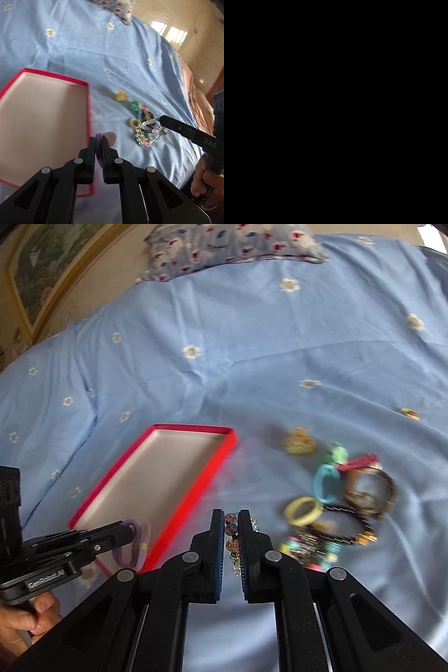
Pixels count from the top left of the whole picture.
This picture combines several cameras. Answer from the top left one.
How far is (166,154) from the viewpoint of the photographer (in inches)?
9.96

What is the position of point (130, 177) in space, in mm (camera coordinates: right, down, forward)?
(14, 44, 62)

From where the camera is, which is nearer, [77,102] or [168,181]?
[168,181]

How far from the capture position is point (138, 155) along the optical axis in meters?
0.22

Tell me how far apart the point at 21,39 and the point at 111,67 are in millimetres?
456

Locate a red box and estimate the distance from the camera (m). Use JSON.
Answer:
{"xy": [54, 74], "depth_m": 0.257}

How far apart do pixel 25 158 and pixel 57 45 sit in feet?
1.47

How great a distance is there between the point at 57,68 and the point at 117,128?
30.3cm

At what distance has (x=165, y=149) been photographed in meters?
0.27

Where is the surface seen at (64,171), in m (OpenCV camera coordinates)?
(-0.033, 0.043, 0.061)

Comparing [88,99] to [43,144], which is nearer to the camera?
[43,144]

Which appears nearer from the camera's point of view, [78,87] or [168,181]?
[168,181]

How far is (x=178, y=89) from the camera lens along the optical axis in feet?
2.16

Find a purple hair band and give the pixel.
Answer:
(100,149)

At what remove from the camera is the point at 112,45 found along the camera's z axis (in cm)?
49.3

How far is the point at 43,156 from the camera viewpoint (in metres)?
0.14

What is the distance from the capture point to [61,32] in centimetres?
34.2

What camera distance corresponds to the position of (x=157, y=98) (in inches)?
20.12

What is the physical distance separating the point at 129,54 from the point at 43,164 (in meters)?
0.63
